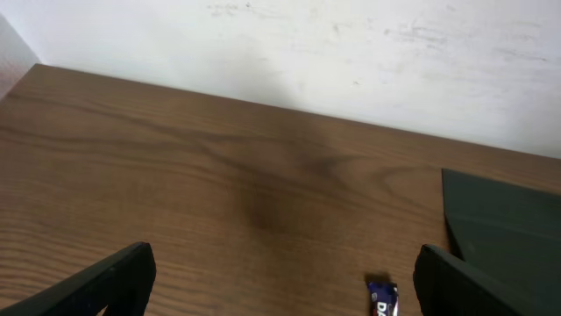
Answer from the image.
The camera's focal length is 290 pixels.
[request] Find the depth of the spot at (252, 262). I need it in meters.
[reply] 0.36 m
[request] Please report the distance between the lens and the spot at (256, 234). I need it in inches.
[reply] 15 in
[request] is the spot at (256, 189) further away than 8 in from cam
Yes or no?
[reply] yes
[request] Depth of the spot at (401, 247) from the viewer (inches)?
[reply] 15 in
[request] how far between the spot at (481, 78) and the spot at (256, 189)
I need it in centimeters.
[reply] 37 cm
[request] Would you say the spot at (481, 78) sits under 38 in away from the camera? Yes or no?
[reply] yes
